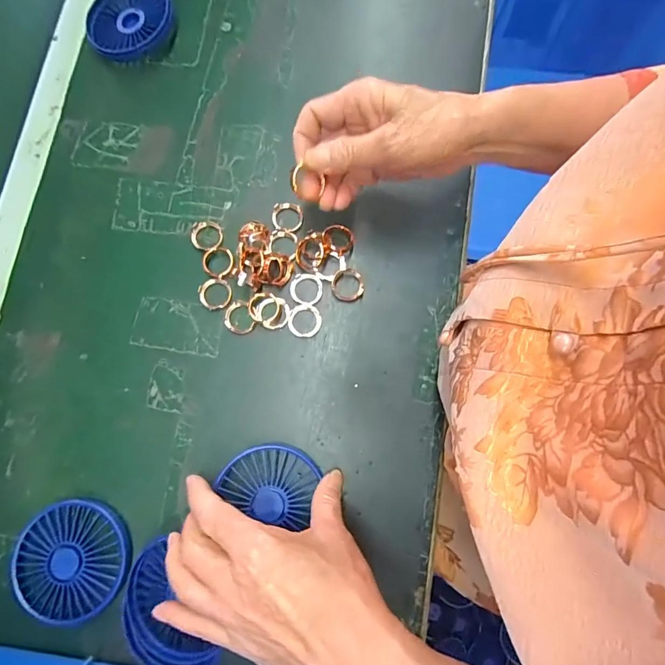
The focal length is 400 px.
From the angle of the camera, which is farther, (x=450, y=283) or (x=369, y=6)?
(x=369, y=6)

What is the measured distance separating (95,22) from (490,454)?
0.515 metres

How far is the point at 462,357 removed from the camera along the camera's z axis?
0.241 m

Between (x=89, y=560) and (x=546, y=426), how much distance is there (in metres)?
0.335

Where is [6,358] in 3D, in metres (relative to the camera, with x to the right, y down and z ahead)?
(-0.279, 0.022, 0.347)

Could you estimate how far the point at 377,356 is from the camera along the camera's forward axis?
1.130 ft

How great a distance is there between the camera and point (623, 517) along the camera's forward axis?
15.7 centimetres

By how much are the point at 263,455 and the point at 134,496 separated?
11.0cm

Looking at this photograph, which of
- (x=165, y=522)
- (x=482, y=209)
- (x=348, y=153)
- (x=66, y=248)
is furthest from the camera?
(x=482, y=209)

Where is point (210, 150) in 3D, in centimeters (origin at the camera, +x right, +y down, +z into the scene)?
(-11.5, -17.2, 38.1)

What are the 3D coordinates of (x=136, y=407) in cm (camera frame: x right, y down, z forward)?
(-16.5, 6.3, 34.0)

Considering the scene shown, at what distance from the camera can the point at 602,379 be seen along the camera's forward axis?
0.618 ft

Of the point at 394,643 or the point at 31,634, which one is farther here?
the point at 31,634

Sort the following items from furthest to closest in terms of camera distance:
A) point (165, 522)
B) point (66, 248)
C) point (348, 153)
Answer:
point (66, 248)
point (165, 522)
point (348, 153)

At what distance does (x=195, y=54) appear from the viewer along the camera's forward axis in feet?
1.303

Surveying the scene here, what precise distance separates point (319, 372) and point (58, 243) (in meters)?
0.268

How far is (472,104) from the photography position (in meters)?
0.273

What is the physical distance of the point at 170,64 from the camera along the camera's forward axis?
0.399 meters

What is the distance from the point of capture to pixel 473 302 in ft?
0.790

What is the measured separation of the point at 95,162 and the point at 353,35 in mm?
281

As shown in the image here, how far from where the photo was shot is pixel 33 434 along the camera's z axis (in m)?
0.338

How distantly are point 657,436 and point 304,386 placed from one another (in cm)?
23.9

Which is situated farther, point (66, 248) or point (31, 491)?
point (66, 248)
